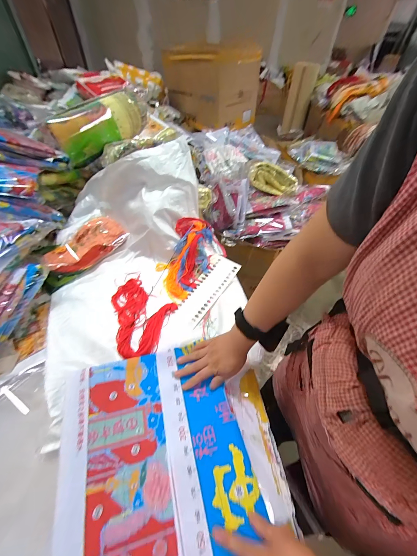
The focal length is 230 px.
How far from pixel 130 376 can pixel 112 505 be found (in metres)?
0.196

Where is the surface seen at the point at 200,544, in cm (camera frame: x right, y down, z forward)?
(-1.1, 39.5, 33.7)

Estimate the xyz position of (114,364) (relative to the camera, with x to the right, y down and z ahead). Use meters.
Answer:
(-0.202, 0.187, 0.487)

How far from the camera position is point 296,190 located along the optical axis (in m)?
1.263

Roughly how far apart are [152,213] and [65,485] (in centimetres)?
59.9

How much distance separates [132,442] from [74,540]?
0.131 metres

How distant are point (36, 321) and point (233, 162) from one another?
1.410m

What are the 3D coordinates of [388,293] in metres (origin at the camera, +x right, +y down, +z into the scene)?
(0.143, 0.012, 0.181)

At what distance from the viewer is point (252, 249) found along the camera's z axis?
44.38 inches

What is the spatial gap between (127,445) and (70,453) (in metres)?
0.093

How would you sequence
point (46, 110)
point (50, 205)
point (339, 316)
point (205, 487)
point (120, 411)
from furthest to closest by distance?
point (46, 110), point (50, 205), point (120, 411), point (205, 487), point (339, 316)

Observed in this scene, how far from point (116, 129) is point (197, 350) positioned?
0.777 metres

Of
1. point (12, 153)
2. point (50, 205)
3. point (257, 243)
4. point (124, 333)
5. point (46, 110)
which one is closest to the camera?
point (124, 333)

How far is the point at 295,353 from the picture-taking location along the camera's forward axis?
1.516ft

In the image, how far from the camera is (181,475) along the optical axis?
15.07 inches

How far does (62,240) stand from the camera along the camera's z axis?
2.265 ft

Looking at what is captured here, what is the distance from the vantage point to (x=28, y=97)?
136.1 centimetres

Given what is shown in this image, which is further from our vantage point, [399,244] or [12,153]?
[12,153]

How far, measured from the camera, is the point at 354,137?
2.144 m

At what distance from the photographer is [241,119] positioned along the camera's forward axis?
6.409 ft

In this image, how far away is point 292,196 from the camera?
126.1cm

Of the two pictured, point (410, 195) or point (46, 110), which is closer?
point (410, 195)

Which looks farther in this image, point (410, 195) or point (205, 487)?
point (205, 487)
